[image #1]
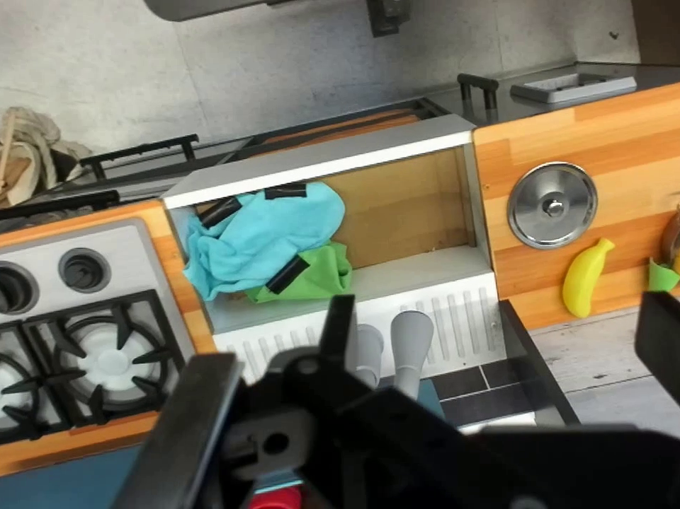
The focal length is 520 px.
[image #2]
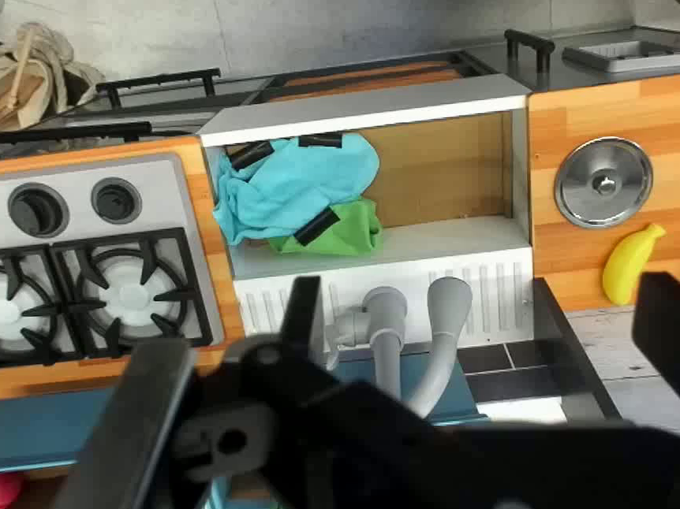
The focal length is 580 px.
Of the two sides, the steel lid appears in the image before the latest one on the right.
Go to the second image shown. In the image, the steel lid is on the right.
